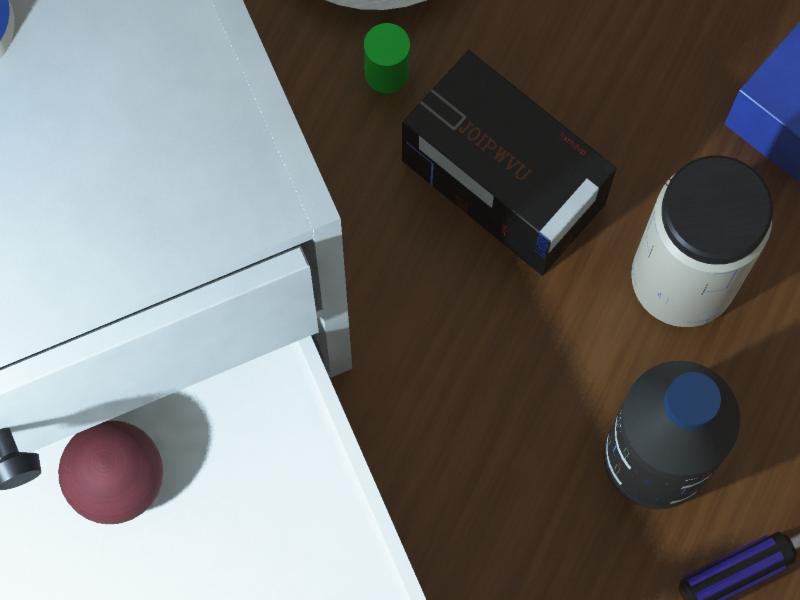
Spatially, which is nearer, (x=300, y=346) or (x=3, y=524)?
(x=300, y=346)

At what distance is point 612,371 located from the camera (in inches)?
51.88

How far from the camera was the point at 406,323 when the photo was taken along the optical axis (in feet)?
4.35

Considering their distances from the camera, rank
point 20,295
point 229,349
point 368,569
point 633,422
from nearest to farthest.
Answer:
point 20,295 < point 229,349 < point 633,422 < point 368,569

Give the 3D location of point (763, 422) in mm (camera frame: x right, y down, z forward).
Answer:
(231, 78, 1309)

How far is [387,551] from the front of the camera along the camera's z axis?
1183mm

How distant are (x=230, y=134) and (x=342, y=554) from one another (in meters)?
0.34

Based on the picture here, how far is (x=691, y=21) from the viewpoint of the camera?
1.38 metres

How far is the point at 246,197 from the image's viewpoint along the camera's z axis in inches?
40.12

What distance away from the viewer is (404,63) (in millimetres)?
1332

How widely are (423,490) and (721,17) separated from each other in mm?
379

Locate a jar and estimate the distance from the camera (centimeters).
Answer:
(702,240), 118.4 centimeters

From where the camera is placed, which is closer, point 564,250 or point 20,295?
point 20,295

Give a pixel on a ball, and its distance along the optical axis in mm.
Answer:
(110, 472), 1218 mm

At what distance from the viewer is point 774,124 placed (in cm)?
130.7

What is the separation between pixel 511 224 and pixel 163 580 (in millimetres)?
308

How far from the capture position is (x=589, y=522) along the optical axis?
1.29 meters

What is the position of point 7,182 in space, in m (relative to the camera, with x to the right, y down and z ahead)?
(-0.194, -0.058, 1.021)

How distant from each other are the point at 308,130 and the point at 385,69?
0.07m
